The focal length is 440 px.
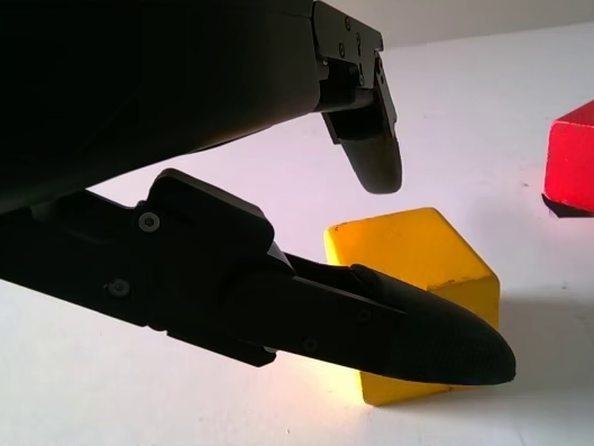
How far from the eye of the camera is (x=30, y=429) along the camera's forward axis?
17.3 cm

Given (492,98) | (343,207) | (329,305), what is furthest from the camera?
(492,98)

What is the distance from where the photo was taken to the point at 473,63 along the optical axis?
0.508 meters

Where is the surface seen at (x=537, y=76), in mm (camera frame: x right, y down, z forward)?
(237, -144, 434)

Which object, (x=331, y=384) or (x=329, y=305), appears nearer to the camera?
(x=329, y=305)

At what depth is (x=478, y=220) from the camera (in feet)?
0.807

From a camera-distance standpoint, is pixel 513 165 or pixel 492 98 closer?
pixel 513 165

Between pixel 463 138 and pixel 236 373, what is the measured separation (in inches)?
10.10

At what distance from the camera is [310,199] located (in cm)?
30.4

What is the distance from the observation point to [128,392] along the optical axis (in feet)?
0.594

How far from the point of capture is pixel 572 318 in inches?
7.01

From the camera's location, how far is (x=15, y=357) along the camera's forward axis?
211mm

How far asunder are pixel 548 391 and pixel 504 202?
0.129 m

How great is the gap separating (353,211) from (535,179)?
0.113 m

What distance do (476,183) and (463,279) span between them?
0.164 metres

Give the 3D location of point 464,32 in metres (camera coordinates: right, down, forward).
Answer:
(0.248, -0.283, 0.648)

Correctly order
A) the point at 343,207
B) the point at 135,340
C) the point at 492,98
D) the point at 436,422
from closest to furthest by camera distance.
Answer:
the point at 436,422 < the point at 135,340 < the point at 343,207 < the point at 492,98

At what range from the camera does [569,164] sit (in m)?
0.231

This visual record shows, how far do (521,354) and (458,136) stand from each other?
0.220m

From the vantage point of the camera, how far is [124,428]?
0.167 m

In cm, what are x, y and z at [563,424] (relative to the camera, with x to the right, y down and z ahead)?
(8.4, 6.3, 14.3)

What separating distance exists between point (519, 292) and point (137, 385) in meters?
0.168

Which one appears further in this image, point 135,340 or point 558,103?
point 558,103
